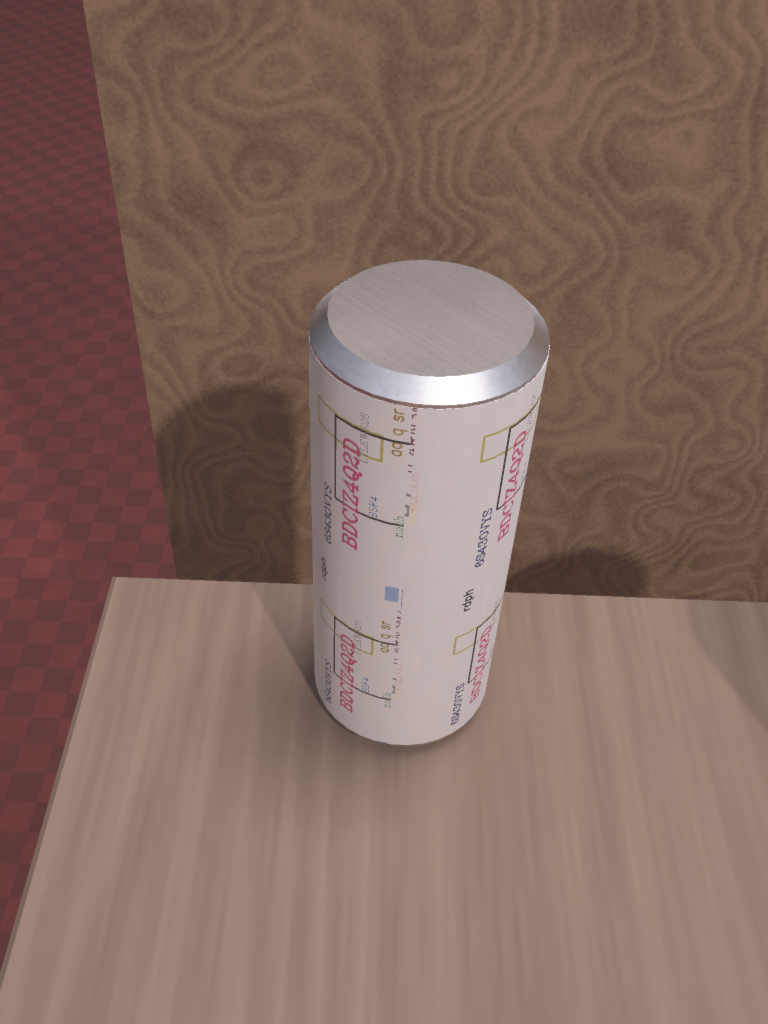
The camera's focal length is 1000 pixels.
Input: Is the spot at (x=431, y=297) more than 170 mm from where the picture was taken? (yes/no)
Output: yes
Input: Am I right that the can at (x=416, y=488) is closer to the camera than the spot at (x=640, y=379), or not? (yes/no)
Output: yes
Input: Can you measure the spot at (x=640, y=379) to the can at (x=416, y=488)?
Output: approx. 224 mm
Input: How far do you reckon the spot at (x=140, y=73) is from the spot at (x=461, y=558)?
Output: approx. 206 mm
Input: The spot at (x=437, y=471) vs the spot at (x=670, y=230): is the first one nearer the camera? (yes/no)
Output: yes
